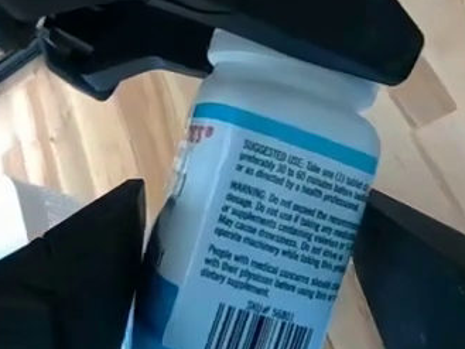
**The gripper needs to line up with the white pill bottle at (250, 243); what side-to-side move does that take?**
About 0.3 cm to the left.

